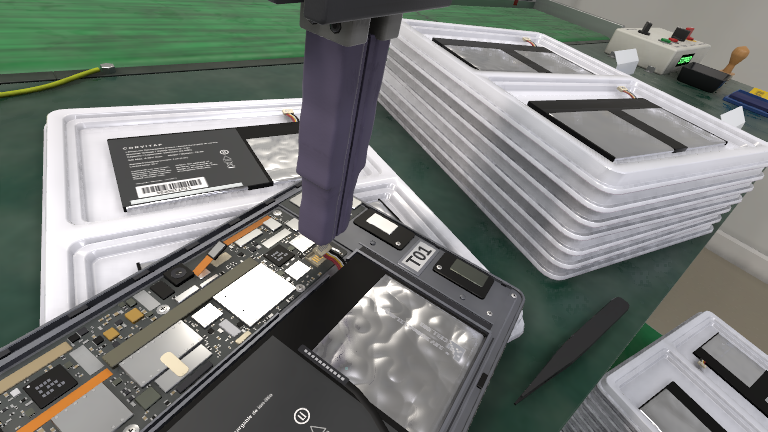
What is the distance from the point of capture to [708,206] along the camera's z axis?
0.312 metres

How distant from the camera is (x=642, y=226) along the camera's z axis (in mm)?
273

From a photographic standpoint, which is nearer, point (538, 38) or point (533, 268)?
point (533, 268)

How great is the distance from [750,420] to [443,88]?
0.534m

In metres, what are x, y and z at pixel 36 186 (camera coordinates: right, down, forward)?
(-0.211, -0.018, 0.239)

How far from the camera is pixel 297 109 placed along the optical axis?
1.210 ft

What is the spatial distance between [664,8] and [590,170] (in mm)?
1968

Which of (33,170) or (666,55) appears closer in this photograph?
(33,170)

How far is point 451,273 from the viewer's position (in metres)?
0.225

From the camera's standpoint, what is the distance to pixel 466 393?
170mm

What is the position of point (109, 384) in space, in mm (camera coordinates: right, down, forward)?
(-102, 63, 147)

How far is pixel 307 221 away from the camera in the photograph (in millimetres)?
190

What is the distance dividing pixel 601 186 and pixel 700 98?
2.448 feet

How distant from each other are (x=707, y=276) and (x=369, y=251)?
1.938 meters

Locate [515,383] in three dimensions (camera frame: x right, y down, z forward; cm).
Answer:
(6.7, 8.5, 20.0)

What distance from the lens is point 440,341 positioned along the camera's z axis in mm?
188

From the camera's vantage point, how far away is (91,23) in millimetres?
442

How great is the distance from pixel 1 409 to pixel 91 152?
187 mm

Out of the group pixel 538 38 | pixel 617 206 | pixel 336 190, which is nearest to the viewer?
pixel 336 190

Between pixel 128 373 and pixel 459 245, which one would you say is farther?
pixel 459 245

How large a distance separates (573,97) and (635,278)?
160 millimetres

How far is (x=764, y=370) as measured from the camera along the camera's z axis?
1.767ft

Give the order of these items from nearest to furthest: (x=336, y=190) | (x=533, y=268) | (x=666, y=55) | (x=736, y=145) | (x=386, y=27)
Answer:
1. (x=386, y=27)
2. (x=336, y=190)
3. (x=533, y=268)
4. (x=736, y=145)
5. (x=666, y=55)
